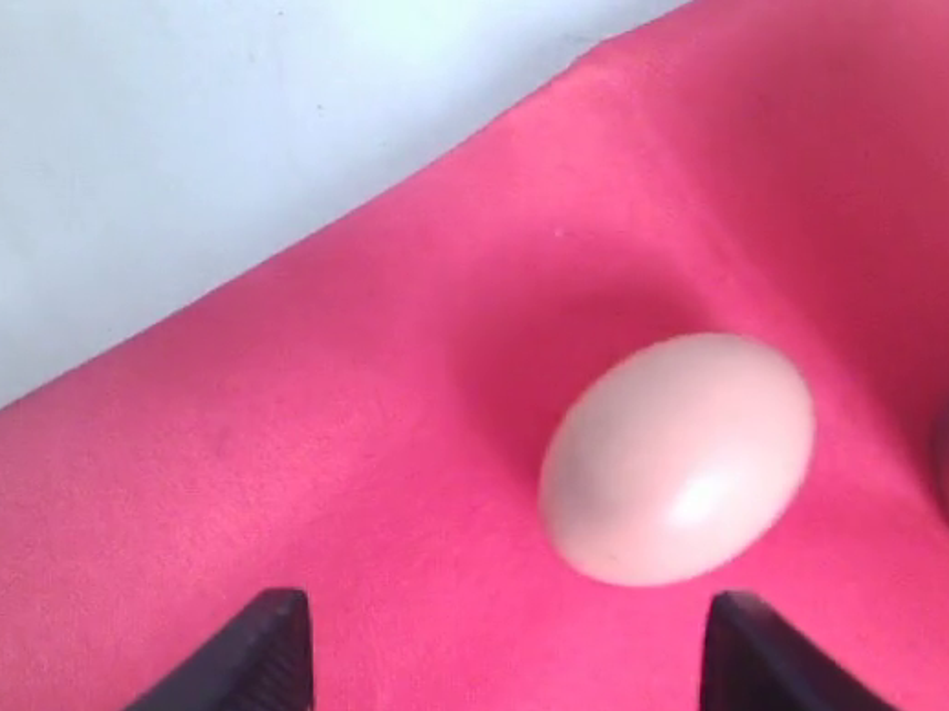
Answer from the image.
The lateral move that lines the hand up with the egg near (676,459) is 3 cm right.
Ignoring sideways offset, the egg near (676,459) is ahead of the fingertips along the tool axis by 5 cm.
